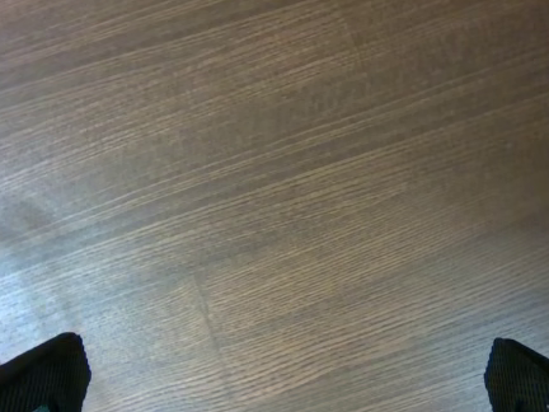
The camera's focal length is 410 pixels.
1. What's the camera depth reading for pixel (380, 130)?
Somewhere near 11.7 inches.
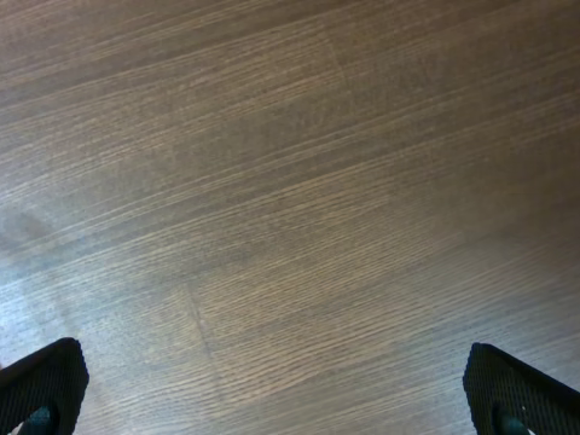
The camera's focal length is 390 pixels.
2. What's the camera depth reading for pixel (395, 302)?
Somewhere near 11.8 inches.
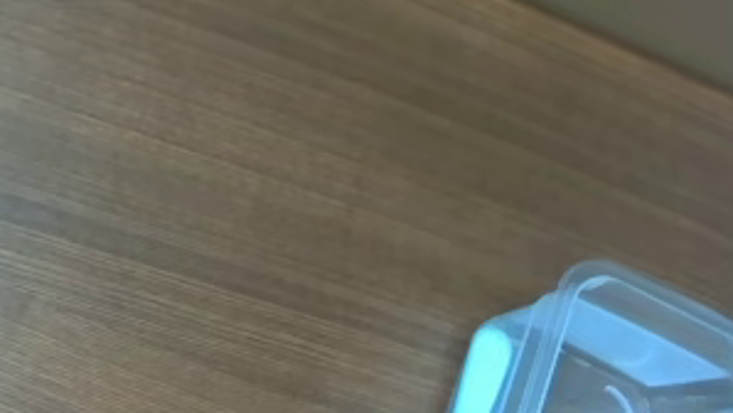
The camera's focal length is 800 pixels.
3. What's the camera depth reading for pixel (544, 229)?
Somewhere near 19.2 inches.
